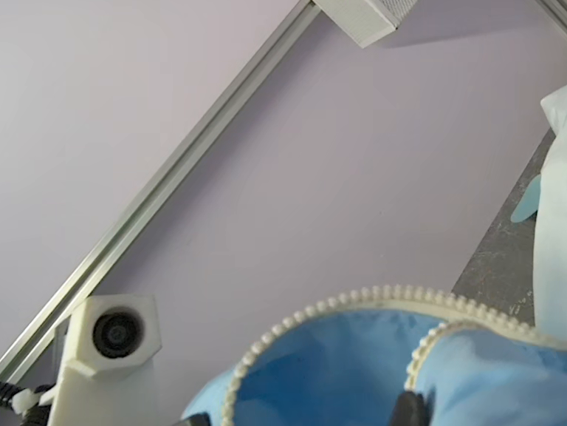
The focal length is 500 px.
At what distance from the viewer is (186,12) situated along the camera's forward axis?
0.681m

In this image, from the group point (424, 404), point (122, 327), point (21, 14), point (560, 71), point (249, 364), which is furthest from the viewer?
point (560, 71)

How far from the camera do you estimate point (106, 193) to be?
694 mm

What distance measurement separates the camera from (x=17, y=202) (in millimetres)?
689

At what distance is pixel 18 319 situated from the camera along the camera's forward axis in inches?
27.54

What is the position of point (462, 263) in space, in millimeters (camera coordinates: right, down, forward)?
(274, 75, 739)

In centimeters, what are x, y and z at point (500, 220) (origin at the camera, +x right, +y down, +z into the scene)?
(30.4, 1.3, 66.0)

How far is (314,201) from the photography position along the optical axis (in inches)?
28.09

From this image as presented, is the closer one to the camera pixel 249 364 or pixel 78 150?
pixel 249 364

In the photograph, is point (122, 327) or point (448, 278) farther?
point (448, 278)

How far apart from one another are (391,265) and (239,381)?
1.938 ft

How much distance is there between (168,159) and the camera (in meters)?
0.672

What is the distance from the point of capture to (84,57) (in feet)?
2.226

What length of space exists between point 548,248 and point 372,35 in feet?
1.177

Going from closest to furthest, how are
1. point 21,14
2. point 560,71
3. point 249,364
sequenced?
1. point 249,364
2. point 21,14
3. point 560,71

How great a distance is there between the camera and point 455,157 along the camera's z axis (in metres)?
0.731

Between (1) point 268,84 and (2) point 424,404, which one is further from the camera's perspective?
(1) point 268,84

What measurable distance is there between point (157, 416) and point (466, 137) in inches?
23.50

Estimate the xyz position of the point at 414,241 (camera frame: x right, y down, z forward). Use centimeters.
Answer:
(19.6, 4.1, 73.1)

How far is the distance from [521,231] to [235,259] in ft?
1.237

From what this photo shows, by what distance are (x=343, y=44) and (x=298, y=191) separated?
205mm

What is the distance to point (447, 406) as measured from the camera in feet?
0.272

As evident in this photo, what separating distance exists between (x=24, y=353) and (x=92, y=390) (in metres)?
0.468
